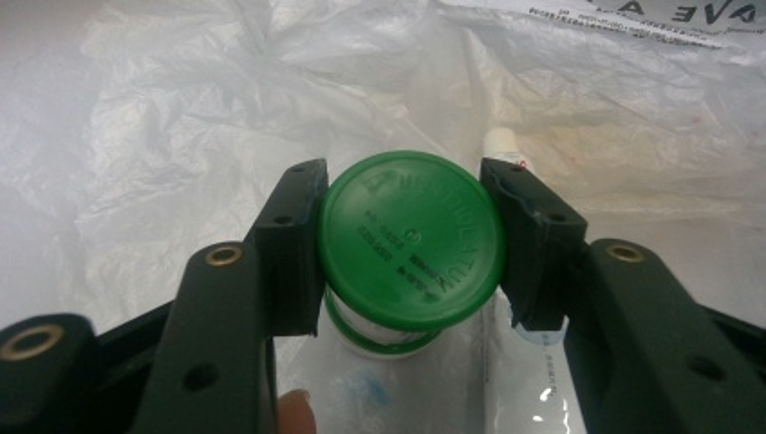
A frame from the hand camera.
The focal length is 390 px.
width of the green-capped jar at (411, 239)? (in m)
about 0.036 metres
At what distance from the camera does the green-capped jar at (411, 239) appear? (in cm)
about 7.6 centimetres
